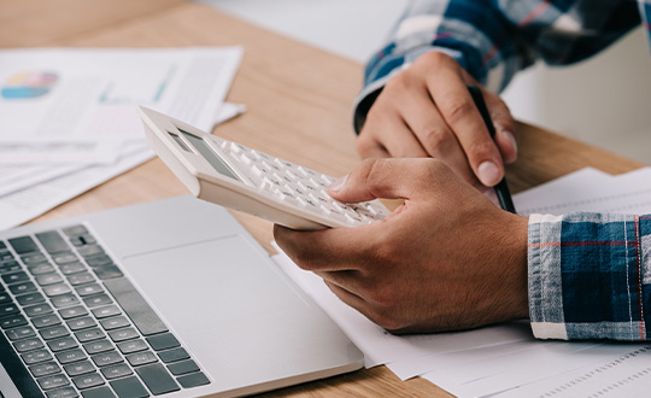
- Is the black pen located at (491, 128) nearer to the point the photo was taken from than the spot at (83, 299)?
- no
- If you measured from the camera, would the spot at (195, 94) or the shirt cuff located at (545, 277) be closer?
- the shirt cuff located at (545, 277)
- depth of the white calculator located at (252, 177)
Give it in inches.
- around 26.2 inches
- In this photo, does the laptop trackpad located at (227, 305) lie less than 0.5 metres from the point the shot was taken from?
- no
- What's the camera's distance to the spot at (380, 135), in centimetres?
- around 88.9 centimetres
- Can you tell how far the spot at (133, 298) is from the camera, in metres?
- around 0.724 metres
